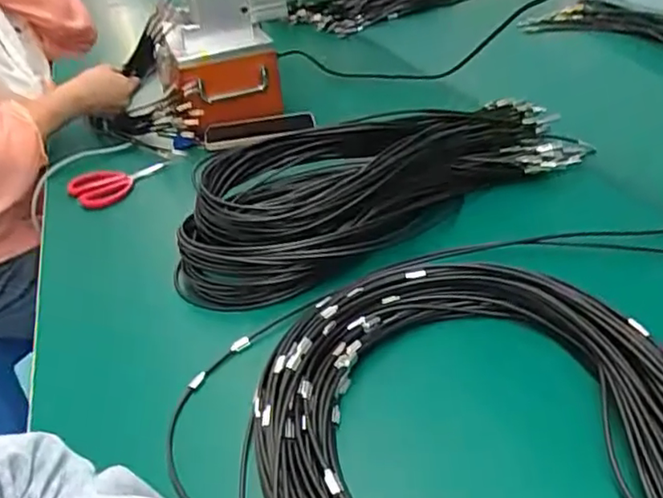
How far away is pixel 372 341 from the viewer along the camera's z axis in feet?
1.650

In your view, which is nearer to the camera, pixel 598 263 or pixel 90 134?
pixel 598 263

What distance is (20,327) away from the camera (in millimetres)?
1014

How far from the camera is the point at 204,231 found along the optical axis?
635 mm

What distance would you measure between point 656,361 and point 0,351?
1013 mm

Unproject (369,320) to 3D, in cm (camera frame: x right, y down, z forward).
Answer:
(3.3, 6.1, 51.5)

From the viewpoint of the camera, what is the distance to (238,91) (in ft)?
3.085

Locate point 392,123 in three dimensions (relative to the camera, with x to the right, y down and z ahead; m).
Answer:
(0.074, -0.153, 0.735)

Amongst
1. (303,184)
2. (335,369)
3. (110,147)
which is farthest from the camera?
(110,147)

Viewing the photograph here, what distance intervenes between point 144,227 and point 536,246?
49.4 cm

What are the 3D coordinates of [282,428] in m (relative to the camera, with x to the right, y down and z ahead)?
(-0.034, 0.125, 0.419)

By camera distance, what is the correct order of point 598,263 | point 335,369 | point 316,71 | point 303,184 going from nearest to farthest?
point 335,369, point 598,263, point 303,184, point 316,71

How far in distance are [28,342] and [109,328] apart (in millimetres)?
305

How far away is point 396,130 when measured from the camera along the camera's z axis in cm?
70.4

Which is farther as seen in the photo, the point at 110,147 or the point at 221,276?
the point at 110,147

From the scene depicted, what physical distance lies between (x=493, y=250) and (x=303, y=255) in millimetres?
189

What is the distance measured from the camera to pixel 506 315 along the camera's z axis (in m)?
0.517

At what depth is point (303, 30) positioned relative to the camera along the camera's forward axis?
1443 millimetres

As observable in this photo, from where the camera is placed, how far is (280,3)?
1.007 metres

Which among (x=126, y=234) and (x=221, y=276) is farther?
(x=126, y=234)

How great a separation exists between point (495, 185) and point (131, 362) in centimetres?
54.6

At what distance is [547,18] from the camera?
123.9 centimetres

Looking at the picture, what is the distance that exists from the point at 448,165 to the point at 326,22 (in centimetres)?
85.3
